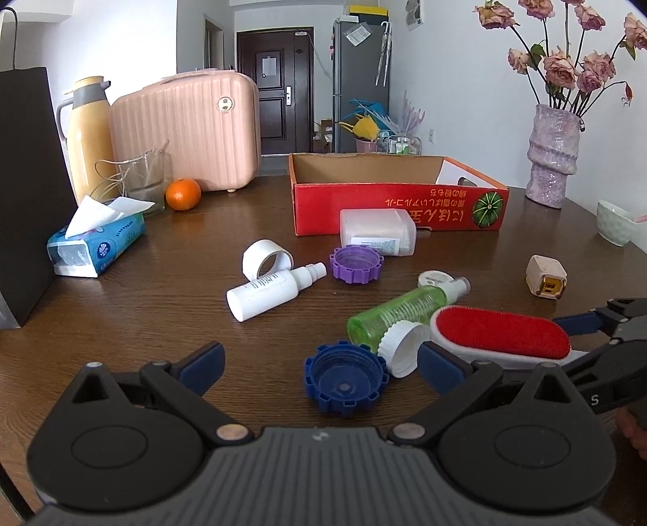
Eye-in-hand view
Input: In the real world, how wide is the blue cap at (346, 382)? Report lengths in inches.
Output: 2.1 inches
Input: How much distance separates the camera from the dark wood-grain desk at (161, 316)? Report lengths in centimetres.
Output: 25.5 centimetres
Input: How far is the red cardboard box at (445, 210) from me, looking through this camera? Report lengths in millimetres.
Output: 390 millimetres
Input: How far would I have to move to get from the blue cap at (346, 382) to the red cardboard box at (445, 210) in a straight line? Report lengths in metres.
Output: 0.297 metres
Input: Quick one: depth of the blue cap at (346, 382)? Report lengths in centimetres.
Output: 19.2 centimetres
